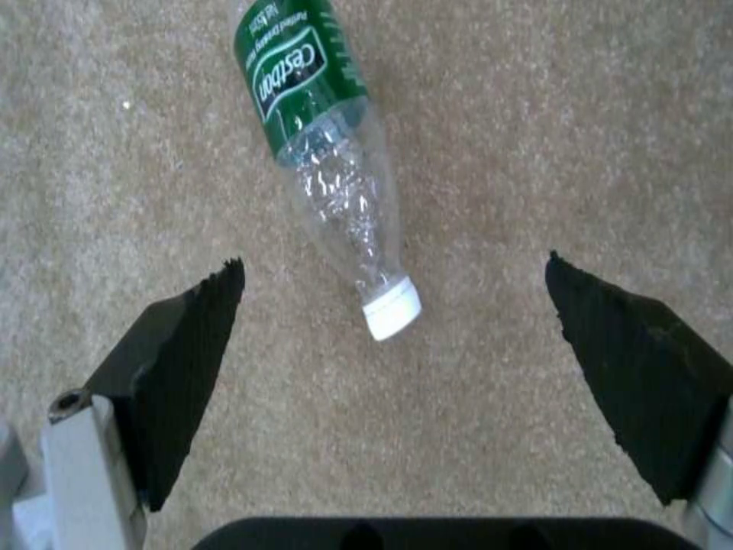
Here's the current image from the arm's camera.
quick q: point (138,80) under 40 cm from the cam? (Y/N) Y
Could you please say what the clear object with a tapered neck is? A plastic bottle
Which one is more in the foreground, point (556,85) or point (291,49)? Point (291,49)
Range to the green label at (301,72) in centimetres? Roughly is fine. 20 cm
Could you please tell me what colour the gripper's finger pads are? Black
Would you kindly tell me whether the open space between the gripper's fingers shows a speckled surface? Yes, a speckled surface is visible between the fingers.
